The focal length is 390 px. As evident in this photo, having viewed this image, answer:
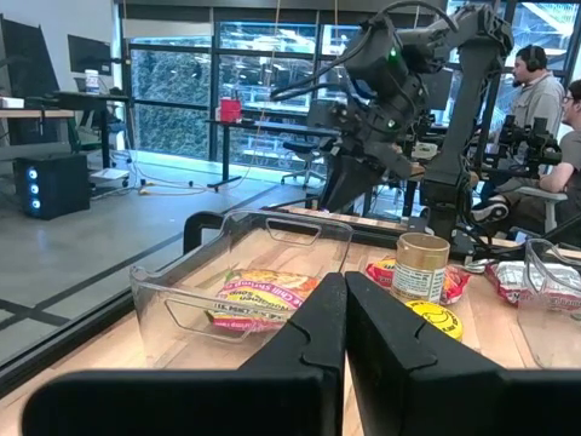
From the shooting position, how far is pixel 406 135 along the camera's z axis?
513 mm

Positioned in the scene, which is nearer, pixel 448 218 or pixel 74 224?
pixel 448 218

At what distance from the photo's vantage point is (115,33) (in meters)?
5.097

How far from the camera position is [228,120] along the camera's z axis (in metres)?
4.566

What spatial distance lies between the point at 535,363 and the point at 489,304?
5.41 inches

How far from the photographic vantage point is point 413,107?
1.648 ft

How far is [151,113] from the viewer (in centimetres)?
530.3

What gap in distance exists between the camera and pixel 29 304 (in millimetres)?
2085

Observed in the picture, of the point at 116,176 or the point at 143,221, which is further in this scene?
the point at 116,176

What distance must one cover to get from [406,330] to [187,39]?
5.511 m

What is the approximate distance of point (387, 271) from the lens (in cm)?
53.7

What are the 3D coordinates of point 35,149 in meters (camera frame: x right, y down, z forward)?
(-2.138, -0.574, 3.404)

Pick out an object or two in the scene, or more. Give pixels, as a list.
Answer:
- packet (258, 300)

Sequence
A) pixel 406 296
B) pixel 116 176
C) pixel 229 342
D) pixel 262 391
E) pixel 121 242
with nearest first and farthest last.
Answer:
1. pixel 262 391
2. pixel 229 342
3. pixel 406 296
4. pixel 121 242
5. pixel 116 176

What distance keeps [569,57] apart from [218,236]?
4494 mm

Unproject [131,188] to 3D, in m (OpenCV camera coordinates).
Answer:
(-1.766, -0.329, 4.469)

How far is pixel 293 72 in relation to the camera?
464.3 centimetres

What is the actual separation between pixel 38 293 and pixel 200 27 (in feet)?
12.564
